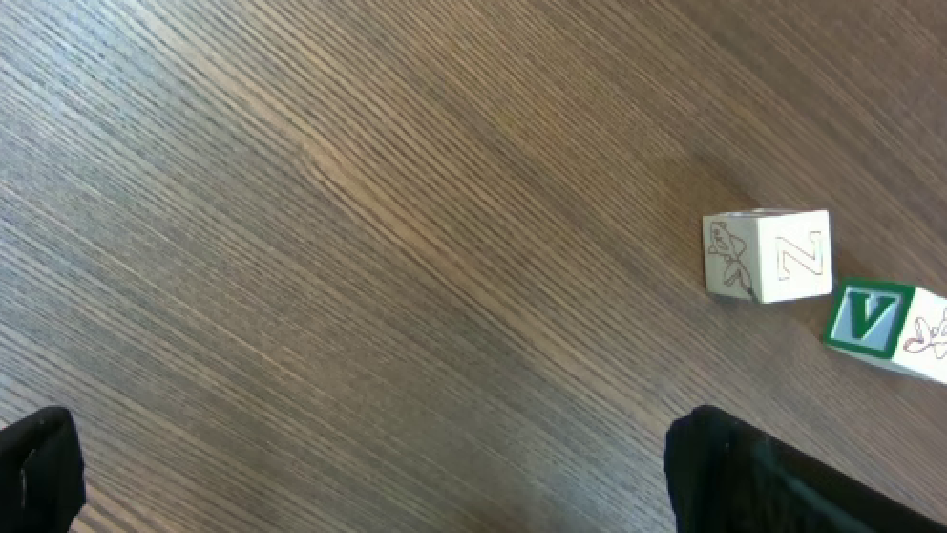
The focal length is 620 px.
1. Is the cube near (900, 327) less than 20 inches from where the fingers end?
yes
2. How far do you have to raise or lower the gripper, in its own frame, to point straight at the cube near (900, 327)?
down by 2.4 inches
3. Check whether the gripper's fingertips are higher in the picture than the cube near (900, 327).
no
